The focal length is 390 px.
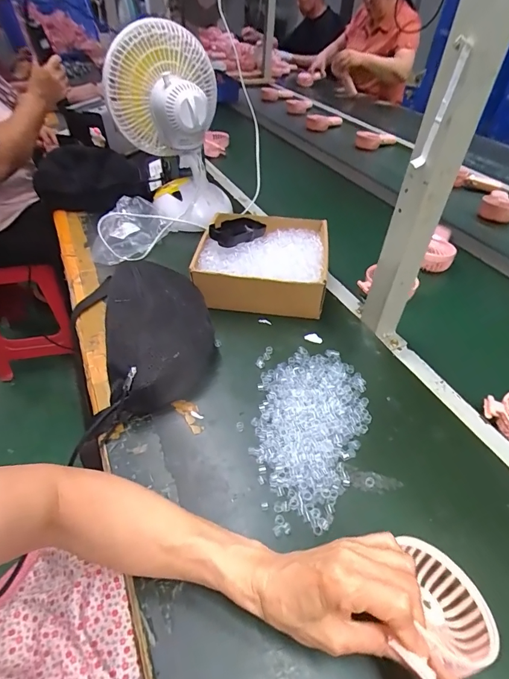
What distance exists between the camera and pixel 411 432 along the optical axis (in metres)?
0.450

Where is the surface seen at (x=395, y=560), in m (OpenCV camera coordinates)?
(0.102, 0.159, 0.278)

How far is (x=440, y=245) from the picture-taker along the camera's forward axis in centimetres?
74.8

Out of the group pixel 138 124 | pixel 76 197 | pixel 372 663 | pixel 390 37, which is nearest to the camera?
pixel 372 663

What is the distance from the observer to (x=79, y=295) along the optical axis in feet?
2.085

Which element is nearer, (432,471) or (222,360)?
(432,471)

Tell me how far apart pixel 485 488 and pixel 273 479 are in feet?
0.732

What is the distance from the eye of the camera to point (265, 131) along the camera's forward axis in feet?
4.593

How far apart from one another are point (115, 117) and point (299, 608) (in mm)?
806

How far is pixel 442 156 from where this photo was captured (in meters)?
0.422

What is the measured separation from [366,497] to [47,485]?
30.2cm

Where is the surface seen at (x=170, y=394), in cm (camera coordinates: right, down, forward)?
(-10.1, 6.6, 46.4)

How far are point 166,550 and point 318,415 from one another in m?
0.218

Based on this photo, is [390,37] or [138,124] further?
[390,37]

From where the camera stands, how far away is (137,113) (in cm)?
72.2

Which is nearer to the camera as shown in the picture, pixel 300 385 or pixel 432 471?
pixel 432 471

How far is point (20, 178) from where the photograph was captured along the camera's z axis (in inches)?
40.56

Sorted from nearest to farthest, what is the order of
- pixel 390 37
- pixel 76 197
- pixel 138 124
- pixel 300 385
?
pixel 300 385 → pixel 138 124 → pixel 76 197 → pixel 390 37

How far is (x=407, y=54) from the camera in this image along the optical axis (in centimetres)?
177.0

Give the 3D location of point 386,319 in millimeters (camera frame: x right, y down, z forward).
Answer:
(195, -30, 570)

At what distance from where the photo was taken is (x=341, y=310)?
1.992 feet

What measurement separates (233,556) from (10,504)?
0.176 metres

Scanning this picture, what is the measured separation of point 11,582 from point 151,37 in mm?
855
